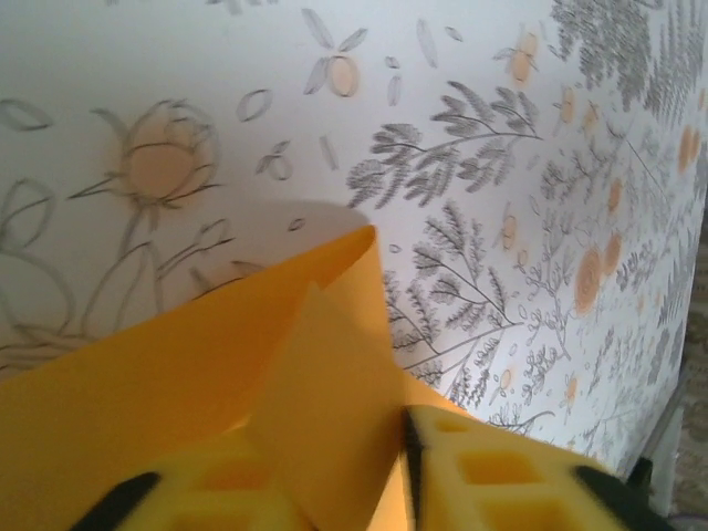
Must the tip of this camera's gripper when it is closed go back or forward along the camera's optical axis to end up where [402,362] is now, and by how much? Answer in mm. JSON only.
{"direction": "forward", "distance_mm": 44}

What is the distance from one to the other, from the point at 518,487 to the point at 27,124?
89 mm

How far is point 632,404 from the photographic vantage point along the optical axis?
0.381 m

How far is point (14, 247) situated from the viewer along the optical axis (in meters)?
0.065

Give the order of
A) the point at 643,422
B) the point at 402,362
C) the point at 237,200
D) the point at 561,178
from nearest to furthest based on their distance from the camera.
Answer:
the point at 237,200 < the point at 402,362 < the point at 561,178 < the point at 643,422

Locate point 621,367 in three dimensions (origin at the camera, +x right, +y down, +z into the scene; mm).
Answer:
(206, 80, 335)

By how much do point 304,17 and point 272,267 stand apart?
0.182 ft

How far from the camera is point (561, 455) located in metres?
0.068

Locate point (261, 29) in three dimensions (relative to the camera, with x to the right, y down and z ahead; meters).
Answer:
(-0.020, -0.048, 0.087)

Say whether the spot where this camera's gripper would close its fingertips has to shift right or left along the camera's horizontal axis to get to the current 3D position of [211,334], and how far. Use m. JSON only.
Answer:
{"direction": "left", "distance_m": 0.031}

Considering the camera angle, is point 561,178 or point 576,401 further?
point 576,401

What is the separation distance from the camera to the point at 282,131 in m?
0.094

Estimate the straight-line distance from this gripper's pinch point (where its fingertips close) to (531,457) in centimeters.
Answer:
3.7

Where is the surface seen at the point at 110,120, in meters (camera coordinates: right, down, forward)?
(-0.041, -0.024, 0.071)

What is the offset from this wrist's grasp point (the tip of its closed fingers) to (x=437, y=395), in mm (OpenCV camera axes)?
(27, 12, 60)

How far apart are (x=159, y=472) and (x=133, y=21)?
7.3 centimetres

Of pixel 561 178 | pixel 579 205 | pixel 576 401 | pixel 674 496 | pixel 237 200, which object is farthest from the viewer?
pixel 674 496

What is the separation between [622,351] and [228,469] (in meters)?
0.341

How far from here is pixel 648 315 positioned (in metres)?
0.370

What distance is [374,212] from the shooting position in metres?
0.118

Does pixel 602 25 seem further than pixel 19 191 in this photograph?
Yes

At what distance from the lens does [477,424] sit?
79 mm

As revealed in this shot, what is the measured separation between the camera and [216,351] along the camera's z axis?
0.087m

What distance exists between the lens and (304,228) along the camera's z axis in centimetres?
10.3

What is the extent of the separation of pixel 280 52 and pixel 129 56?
31 millimetres

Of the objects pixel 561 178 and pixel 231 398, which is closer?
pixel 231 398

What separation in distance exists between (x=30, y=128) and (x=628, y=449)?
498mm
